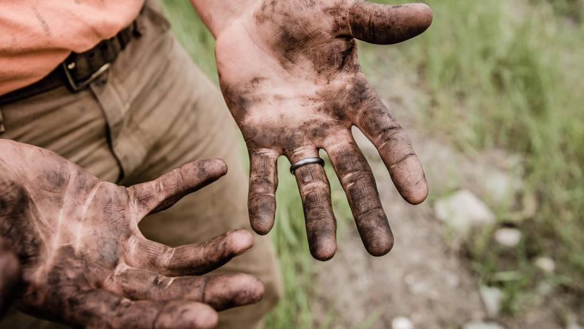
> Tell me the distance from the viewpoint to the small rock at [463, 211]. In inches, please. Reply in plain English.
36.0 inches, roughly.
> Tell me the distance between the camera and pixel [304, 110]. In inches, please. Reply in plain English.
Somewhere near 22.0 inches.
> nearer the camera? the belt buckle at [86, 81] or pixel [134, 255]
Reply in plain English.
Pixel [134, 255], it seems.
> How far off is pixel [93, 267] from whoever took this picture in inches? Reply in plain English.
The camera is 18.4 inches from pixel [93, 267].
> Could you estimate how far pixel [86, 241] is from the camera in inches? Reply in plain English.
Estimated at 18.7 inches.
> need distance the belt buckle at [86, 81] to the small rock at [463, 211]
In inches, please. Reply in plain English.
Looks like 22.1 inches.
